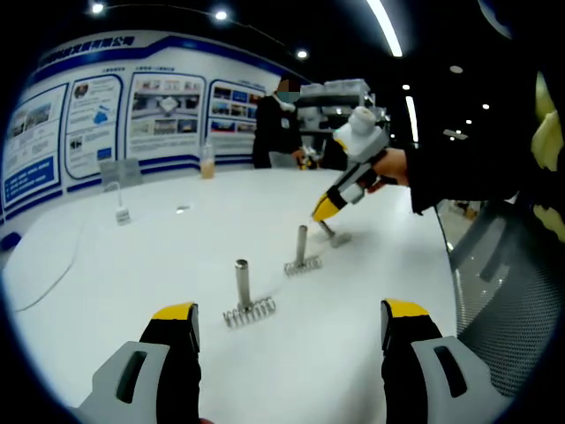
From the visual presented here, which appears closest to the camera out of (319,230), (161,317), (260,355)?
(161,317)

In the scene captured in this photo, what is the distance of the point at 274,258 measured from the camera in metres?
0.269

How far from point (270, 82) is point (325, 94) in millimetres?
933

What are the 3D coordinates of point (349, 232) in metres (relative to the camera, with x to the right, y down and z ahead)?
(0.129, 0.033, 0.369)

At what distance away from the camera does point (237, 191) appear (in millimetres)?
649

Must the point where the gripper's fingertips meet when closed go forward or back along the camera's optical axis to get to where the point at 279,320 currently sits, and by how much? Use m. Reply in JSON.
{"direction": "forward", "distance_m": 0.047}

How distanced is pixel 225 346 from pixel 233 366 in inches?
0.84

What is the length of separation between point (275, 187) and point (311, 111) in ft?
9.369

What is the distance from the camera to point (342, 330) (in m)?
0.150

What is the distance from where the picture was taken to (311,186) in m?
0.805

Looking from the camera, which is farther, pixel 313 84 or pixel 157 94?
pixel 313 84

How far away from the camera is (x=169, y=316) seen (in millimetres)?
77

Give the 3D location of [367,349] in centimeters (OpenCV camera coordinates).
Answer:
(7.4, 12.0, 12.7)

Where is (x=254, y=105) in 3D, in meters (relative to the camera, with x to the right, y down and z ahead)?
(-0.468, -1.639, 2.383)

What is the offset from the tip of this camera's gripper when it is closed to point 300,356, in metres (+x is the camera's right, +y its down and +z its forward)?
(0.008, 0.058, 0.009)

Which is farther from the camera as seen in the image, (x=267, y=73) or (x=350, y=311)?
(x=267, y=73)

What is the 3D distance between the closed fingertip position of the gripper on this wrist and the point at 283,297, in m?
0.085

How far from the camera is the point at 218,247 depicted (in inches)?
11.12

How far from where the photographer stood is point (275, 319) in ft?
0.538

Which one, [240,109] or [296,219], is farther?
[240,109]

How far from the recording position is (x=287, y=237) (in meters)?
0.336

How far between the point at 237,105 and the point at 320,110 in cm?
169.7

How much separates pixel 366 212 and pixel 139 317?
1.835 feet

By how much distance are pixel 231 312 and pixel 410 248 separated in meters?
0.339

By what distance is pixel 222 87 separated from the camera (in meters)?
1.907

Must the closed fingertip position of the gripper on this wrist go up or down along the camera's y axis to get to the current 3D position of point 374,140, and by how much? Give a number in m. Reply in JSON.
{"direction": "up", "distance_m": 0.172}

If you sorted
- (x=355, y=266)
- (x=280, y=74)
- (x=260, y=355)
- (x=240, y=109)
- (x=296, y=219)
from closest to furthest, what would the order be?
1. (x=260, y=355)
2. (x=355, y=266)
3. (x=296, y=219)
4. (x=240, y=109)
5. (x=280, y=74)
